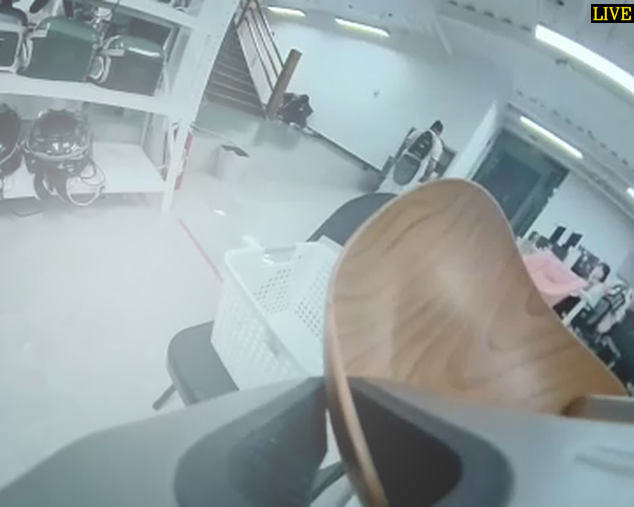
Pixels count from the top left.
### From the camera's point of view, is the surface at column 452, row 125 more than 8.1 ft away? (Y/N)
Y.

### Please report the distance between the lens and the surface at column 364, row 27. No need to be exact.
Approximately 12 ft.

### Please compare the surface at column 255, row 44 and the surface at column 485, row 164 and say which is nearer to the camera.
The surface at column 255, row 44.

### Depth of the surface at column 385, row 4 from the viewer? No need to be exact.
Approximately 10 ft.

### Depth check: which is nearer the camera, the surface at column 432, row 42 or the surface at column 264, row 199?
The surface at column 264, row 199.

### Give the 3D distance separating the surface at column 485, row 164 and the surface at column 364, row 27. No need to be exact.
Approximately 13 ft.

